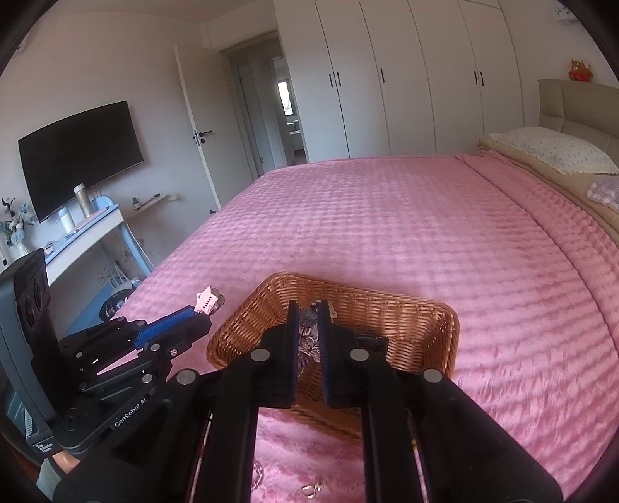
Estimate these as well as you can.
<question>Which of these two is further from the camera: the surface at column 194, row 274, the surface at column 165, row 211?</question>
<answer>surface at column 165, row 211</answer>
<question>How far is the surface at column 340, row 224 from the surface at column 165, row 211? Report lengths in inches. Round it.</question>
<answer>67</answer>
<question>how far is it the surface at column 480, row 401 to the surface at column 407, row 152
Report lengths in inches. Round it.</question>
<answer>77</answer>
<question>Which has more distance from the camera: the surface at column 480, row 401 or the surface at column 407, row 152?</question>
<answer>surface at column 407, row 152</answer>
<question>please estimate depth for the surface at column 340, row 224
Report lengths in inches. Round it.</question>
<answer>24</answer>
